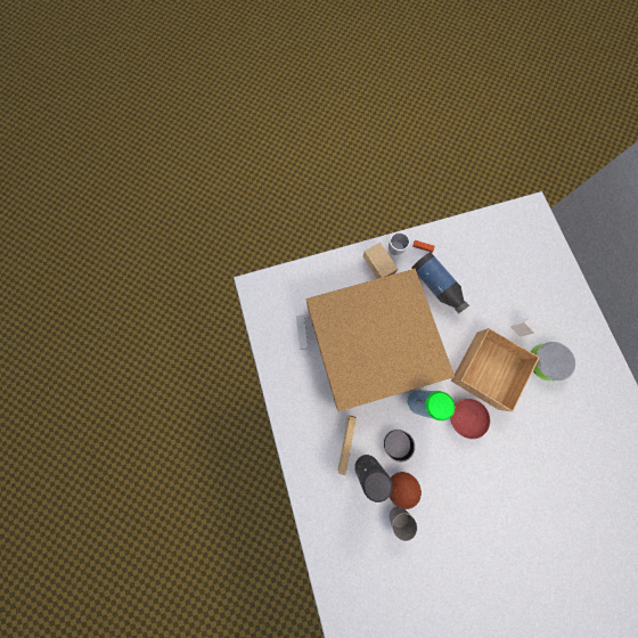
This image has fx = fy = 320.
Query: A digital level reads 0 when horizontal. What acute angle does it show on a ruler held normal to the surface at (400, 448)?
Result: 89 deg.
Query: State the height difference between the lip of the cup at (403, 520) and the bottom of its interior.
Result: 4.6 cm.
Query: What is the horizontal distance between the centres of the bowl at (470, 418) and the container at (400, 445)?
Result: 16.3 cm.
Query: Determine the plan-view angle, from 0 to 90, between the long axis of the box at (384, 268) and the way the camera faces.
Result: 29 deg.
